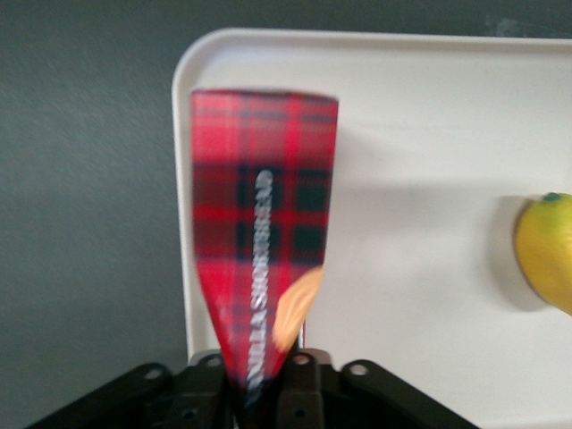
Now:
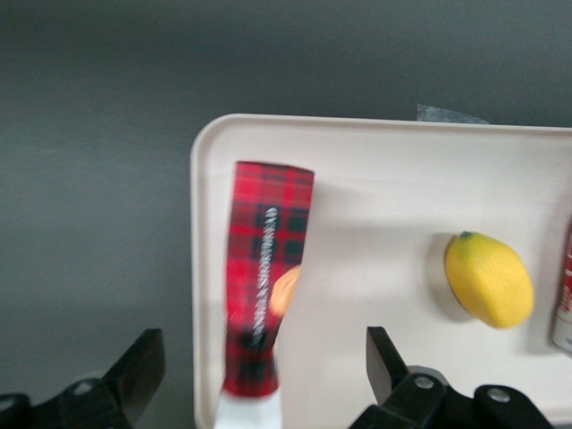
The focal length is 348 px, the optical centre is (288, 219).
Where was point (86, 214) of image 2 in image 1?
[34, 178]
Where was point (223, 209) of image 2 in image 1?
hidden
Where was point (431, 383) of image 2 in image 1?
on the gripper
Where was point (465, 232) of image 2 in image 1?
[550, 194]
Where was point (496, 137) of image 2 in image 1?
out of view
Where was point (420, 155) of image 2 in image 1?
[487, 90]
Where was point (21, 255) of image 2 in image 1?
out of view
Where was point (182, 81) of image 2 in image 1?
out of view
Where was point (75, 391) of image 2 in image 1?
on the gripper
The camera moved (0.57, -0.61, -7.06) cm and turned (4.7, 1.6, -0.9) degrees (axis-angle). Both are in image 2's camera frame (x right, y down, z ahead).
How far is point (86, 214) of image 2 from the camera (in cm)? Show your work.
In image 1: (34, 178)
Lens distortion: small
With the camera's turn undone = (34, 178) rotated by (-4.7, -1.6, 0.9) degrees = (21, 202)
Disparity in x = 21 - 86 = -65 px
Pixels from centre = 21 - 288 = -267 px
Depth = (focal length * move right - pixels from centre * move ahead) / disparity = (348 * 0.57 - (-267) * (-7.06)) / (-65) = (198.36 - 1885.02) / (-65) = -1686.66 / (-65) = 25.9 cm
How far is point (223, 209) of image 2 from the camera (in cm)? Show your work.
In image 1: hidden, so can't triangulate
Depth ~ 27.1 cm
